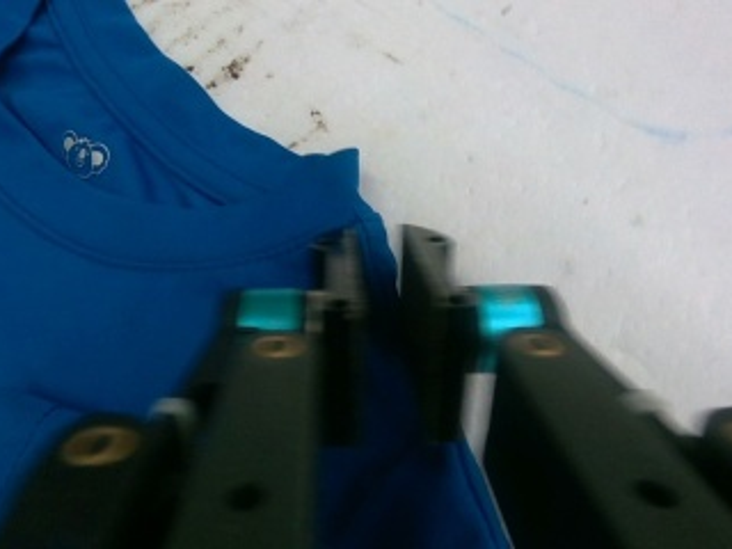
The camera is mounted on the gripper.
Query: Verify: the point at 653,385 has smaller depth from the camera than the point at 570,90.
Result: yes
Query: how about the point at 495,108, is it farther than 300 mm from the camera
Result: no
Query: Where in the image can you see the shirt?
Result: 14,284
